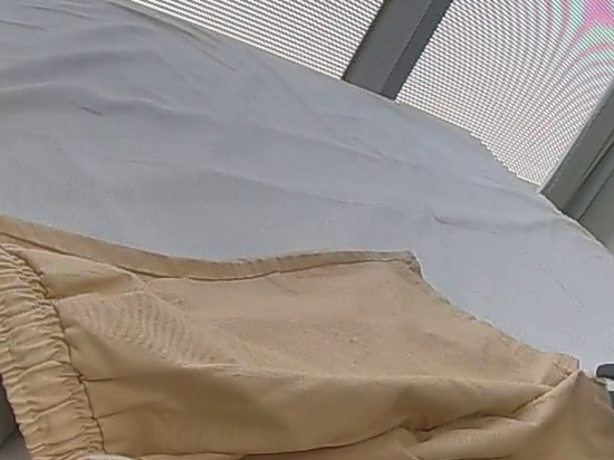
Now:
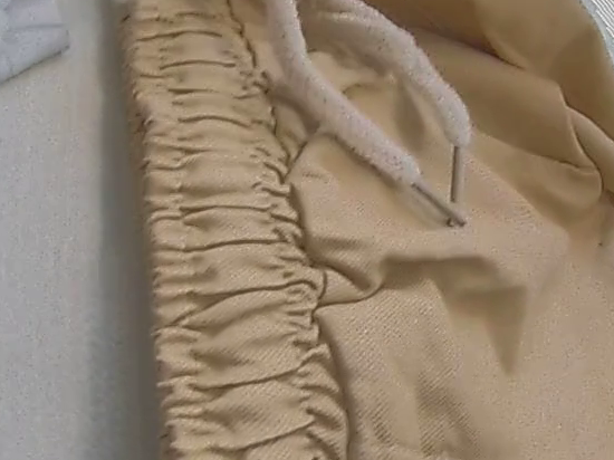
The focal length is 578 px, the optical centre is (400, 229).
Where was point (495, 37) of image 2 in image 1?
[328, 444]
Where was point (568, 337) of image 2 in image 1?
out of view
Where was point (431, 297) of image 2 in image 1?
out of view
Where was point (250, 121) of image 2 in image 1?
out of view
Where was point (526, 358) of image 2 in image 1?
out of view
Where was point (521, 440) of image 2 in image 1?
out of view
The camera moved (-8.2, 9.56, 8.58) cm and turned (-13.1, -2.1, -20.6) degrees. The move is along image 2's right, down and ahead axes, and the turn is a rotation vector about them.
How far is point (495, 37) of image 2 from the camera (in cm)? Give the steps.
Match in image 1: (328, 444)
Lens distortion: too large to triangulate
Estimated depth ≈ 20.5 cm
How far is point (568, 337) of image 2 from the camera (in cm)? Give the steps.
Match in image 1: out of view, so can't triangulate
Estimated depth ≈ 20.1 cm
